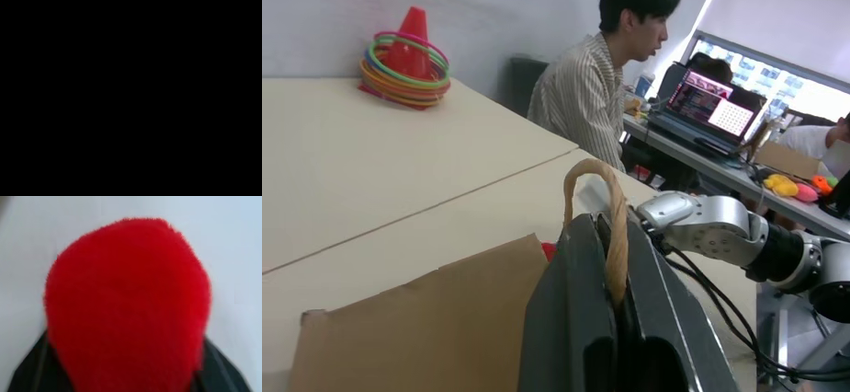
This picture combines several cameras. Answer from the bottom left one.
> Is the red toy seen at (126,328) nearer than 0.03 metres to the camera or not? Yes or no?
no
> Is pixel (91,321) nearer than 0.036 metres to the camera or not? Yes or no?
no
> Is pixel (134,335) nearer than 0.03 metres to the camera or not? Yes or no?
no
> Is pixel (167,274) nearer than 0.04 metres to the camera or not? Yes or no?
no
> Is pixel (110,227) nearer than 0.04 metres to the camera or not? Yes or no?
no
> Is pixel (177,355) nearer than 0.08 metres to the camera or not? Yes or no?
yes
